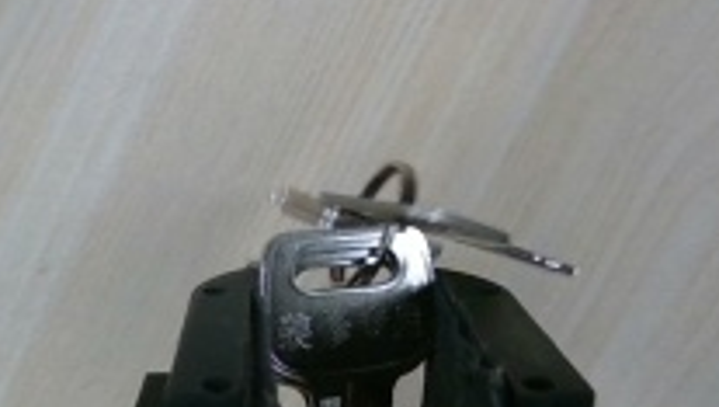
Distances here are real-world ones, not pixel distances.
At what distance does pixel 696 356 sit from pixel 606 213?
0.133 ft

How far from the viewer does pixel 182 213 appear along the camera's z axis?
178 mm

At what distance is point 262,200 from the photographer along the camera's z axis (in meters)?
0.179

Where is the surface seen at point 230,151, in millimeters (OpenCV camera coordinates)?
(-31, -12, 178)

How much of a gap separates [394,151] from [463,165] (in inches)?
0.65

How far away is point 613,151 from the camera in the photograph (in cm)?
18.2

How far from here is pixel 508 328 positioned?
88mm

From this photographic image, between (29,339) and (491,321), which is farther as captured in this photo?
(29,339)

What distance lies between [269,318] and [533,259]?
9.3 cm

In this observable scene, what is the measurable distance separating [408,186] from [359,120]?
1.9 cm

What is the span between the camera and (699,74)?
18.3cm

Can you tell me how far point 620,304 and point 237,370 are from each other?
0.127 meters

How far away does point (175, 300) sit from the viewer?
178 mm

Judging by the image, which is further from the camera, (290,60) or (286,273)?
(290,60)

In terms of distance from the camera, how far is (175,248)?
17.8 centimetres

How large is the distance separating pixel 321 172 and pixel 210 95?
32mm

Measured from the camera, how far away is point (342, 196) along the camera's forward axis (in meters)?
0.178

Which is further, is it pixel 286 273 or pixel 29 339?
pixel 29 339

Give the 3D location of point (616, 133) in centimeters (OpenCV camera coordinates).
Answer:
(5.8, -1.5, 18.2)

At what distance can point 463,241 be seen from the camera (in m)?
0.178

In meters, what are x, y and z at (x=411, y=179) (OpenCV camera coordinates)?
(0.012, -0.005, 0.180)
